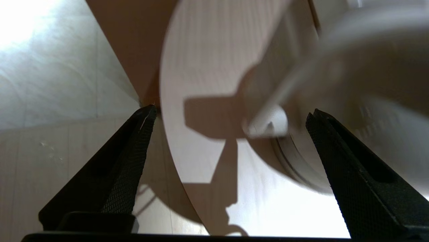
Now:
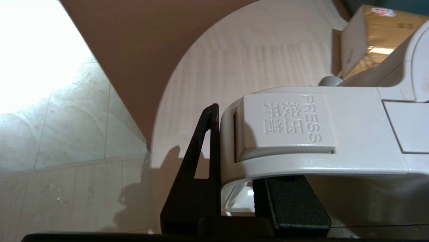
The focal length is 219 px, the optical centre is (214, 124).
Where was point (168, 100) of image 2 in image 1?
[174, 33]
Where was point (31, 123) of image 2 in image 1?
[13, 80]
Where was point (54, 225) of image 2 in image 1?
[51, 180]
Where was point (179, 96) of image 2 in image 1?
[185, 30]
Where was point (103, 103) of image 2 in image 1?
[90, 60]
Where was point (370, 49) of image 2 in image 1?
out of view
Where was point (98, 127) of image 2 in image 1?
[86, 85]
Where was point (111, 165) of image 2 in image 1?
[103, 123]
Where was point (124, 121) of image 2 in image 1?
[114, 79]
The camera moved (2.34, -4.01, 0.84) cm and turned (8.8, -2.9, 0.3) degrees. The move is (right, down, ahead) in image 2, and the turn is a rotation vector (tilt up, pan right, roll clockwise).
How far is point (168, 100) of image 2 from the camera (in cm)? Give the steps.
Same point in image 1: (174, 33)
Lens distortion: small
With the camera's turn undone = (174, 33) rotated by (-8.8, 2.9, -0.3) degrees = (187, 71)
Disparity in y = 71 - 100 = -29 px
Pixels from centre = 71 - 124 = -53 px
Depth = (focal length · move down - pixels from centre · move ahead) / disparity = (219 · (-4.01) - (-53) · 0.84) / (-29) = (-878.19 - (-44.52)) / (-29) = -833.67 / (-29) = 28.7 cm
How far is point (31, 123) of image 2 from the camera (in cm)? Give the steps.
Same point in image 1: (13, 80)
Lens distortion: small
With the camera's turn undone = (13, 80) rotated by (-8.8, 2.9, -0.3) degrees = (36, 116)
Disparity in y = 116 - 123 = -7 px, too small to triangulate
Depth ≈ 123.8 cm
